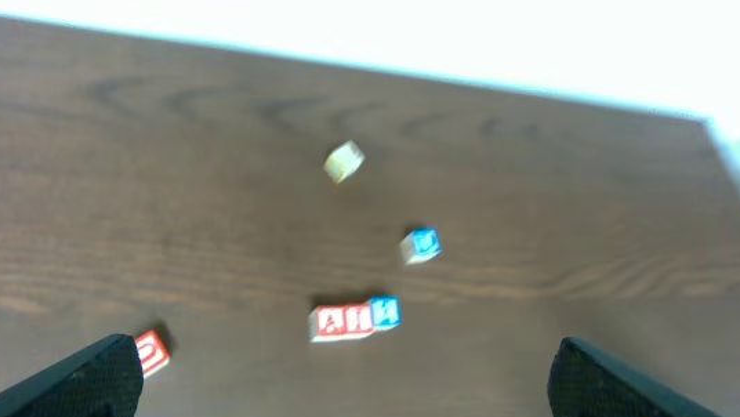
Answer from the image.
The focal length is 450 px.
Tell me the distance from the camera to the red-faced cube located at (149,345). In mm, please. About 400 mm.
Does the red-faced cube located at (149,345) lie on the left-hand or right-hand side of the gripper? The answer is left.
